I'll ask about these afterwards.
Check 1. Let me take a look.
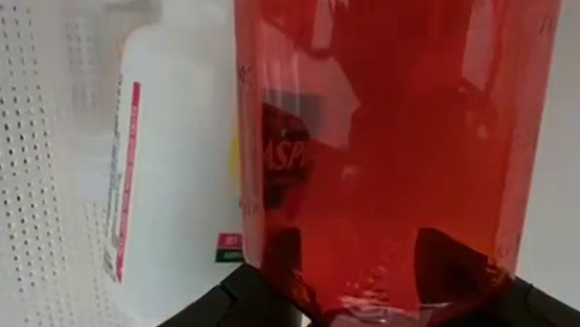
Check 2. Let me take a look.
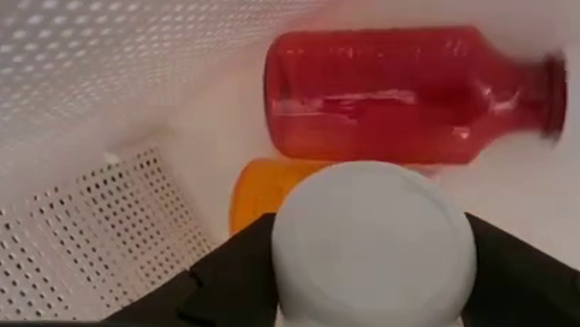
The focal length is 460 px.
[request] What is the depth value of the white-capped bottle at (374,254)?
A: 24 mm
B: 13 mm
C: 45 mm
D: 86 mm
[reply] D: 86 mm
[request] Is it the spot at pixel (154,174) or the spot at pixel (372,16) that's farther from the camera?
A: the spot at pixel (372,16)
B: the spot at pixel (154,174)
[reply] B: the spot at pixel (154,174)
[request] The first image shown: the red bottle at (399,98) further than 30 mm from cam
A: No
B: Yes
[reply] B: Yes
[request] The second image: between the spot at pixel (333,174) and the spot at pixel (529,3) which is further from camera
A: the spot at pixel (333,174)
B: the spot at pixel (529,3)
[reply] B: the spot at pixel (529,3)
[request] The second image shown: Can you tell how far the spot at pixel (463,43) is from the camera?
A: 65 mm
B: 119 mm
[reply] B: 119 mm
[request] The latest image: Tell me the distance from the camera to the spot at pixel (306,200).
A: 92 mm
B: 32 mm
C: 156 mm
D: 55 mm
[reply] A: 92 mm
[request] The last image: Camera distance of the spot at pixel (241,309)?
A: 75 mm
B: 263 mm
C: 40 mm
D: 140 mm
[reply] A: 75 mm
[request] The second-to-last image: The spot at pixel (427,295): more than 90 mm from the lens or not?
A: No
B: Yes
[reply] A: No
